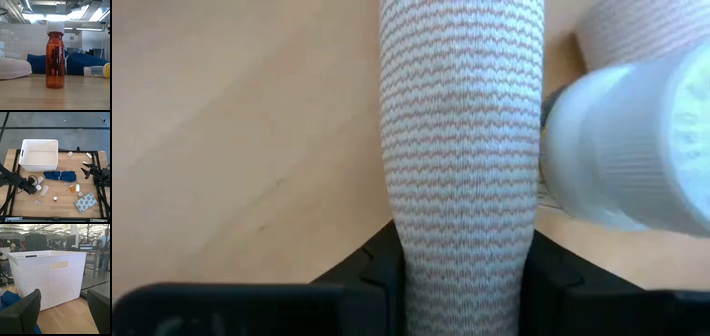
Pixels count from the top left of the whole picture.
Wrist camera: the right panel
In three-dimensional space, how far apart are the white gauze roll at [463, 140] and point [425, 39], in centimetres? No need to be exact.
3 cm
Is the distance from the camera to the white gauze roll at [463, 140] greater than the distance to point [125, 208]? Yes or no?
no
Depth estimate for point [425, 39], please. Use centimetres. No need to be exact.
7 cm
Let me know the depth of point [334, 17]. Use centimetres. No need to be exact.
15 cm
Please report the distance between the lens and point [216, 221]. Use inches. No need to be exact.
6 in
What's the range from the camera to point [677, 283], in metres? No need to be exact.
0.18 m
